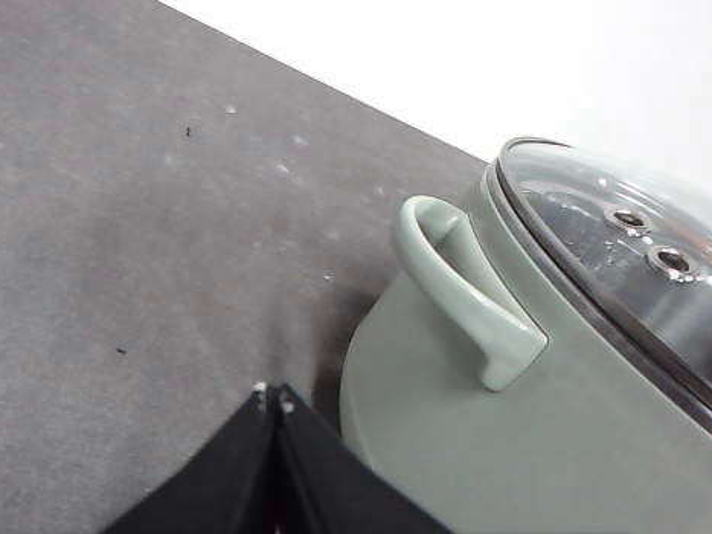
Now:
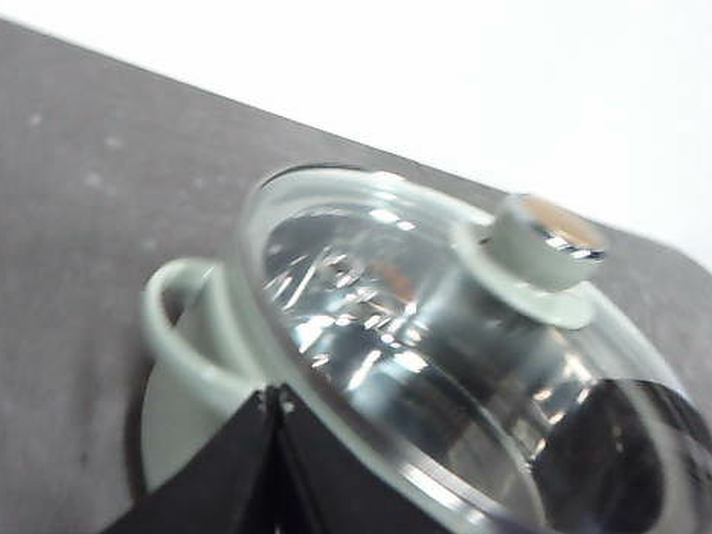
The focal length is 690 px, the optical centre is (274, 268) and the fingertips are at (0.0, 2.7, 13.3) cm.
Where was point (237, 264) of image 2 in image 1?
[489, 212]
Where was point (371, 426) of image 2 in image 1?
[689, 373]
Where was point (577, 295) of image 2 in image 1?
out of view
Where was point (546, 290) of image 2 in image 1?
out of view
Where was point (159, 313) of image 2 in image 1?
[420, 233]
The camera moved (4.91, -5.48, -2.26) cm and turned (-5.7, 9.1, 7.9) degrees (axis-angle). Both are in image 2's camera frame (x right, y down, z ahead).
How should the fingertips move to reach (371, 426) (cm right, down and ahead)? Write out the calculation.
Match in image 1: (689, 373)
Lens distortion: small
Corrected for the turn = (689, 373) rotated by (5.7, -9.1, -7.9) degrees = (555, 252)
Shift in x = 555 - 371 = 184 px
Pixels from centre = 555 - 274 = 281 px
Depth = (focal length × move right - pixels from centre × move ahead) / shift = (690 × 4.91 - 281 × (-2.26)) / 184 = (3387.9 - (-635.06)) / 184 = 4022.96 / 184 = 21.9 cm
Right of the camera = (x - centre x) × depth / focal length = (371 - 274) × 21.9 / 690 = 3.1 cm
Down from the camera = (y - centre y) × depth / focal length = (426 - 268) × 21.9 / 690 = 5.0 cm
Offset = (right, down, depth) - fingertips = (3.1, 5.0, 21.9) - (0.0, 2.7, 13.3) = (3.1, 2.3, 8.6) cm
Between the fingers? no
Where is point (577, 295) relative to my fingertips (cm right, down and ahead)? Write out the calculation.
Match in image 1: out of view, so can't triangulate
Depth ≈ 28.9 cm
Right of the camera = (x - centre x) × depth / focal length = (577 - 274) × 28.9 / 690 = 12.7 cm
Down from the camera = (y - centre y) × depth / focal length = (295 - 268) × 28.9 / 690 = 1.1 cm
Offset = (right, down, depth) - fingertips = (12.7, 1.1, 28.9) - (0.0, 2.7, 13.3) = (12.7, -1.6, 15.6) cm
Between the fingers? no
